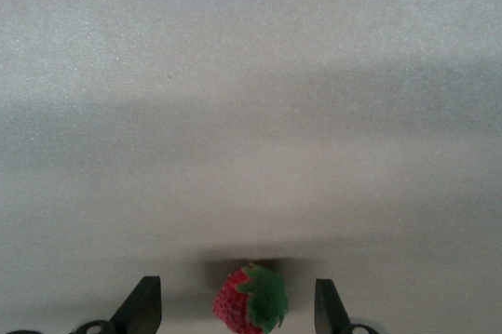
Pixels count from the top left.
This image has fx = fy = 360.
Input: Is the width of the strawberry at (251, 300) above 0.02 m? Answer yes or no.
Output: yes
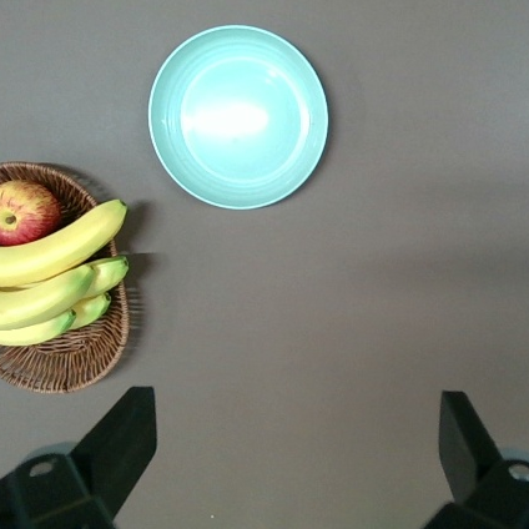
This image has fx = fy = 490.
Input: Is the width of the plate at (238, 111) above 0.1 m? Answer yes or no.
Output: yes
